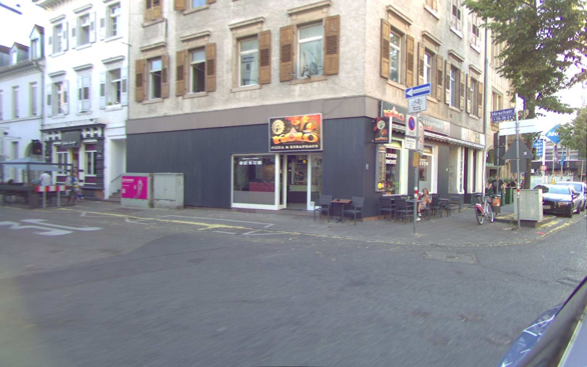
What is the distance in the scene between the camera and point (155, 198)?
1439 centimetres

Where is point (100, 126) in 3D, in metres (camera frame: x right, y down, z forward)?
(-10.75, -2.93, 17.22)

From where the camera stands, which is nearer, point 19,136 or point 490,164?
point 490,164

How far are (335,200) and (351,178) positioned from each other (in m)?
1.03

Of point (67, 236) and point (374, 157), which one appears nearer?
point (67, 236)

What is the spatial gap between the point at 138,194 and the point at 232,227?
7.67 metres

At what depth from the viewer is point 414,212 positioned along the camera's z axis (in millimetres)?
11084

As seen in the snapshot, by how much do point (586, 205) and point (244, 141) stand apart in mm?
18696

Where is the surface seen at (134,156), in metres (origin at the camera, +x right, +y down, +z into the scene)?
(-8.09, -1.16, 15.82)

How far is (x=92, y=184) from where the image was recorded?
18.1 meters

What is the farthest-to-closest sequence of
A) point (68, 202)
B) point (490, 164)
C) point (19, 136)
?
point (19, 136) → point (490, 164) → point (68, 202)

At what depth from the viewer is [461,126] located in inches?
628

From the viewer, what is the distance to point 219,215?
39.7 ft

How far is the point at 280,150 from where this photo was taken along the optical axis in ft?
38.9

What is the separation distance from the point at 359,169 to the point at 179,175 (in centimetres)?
825

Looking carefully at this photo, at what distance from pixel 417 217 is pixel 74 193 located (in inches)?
639

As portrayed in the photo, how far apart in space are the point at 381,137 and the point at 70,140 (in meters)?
18.3

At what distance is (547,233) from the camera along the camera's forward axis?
9278mm

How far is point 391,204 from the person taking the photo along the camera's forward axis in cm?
1081

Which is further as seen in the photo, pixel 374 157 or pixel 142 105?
pixel 142 105

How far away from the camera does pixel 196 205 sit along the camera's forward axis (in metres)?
14.0

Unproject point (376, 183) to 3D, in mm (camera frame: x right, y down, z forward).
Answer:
(3153, 125, 11031)

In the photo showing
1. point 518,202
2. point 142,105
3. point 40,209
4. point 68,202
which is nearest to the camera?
point 518,202
